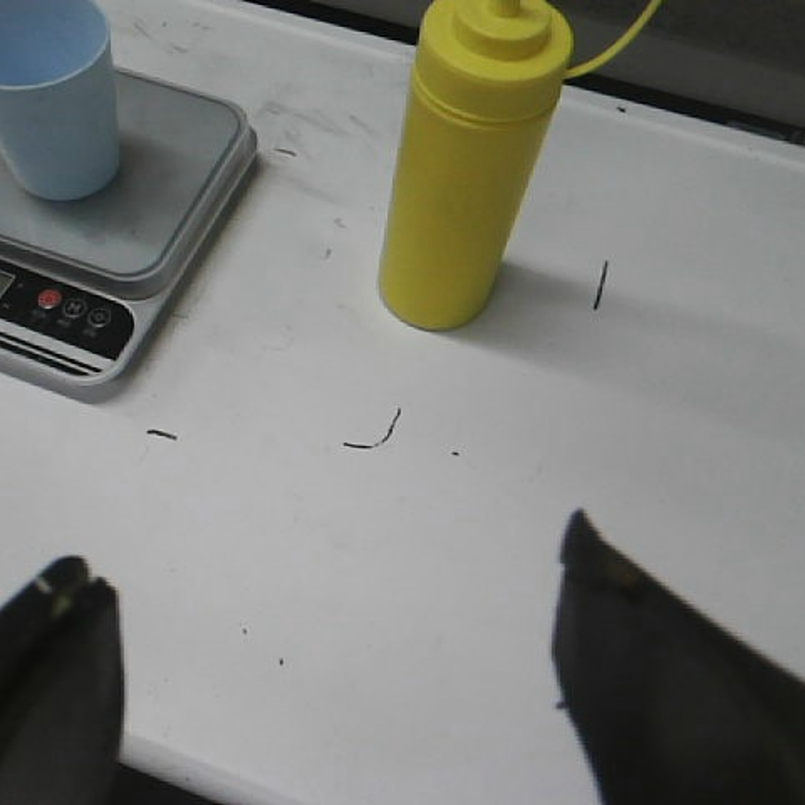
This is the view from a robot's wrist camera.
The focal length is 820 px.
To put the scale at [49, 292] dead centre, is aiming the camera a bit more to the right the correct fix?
no
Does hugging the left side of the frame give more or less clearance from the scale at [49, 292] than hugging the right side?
less
